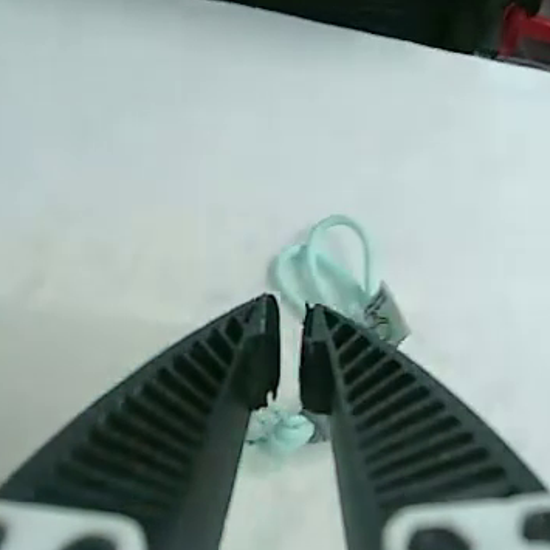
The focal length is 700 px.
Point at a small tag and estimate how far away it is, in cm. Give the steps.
Pixel: (383, 316)
Edges: (372, 301), (407, 336)
Size in pixels = √((407 - 372)² + (336 - 301)²) = 49 px
Real size ≈ 2.3 cm
Depth = focal length × real size / size in pixels = 700 × 2.3 / 49 = 32.9 cm
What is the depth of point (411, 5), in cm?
64.3
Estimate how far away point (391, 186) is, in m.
0.395
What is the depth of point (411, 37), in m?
0.672
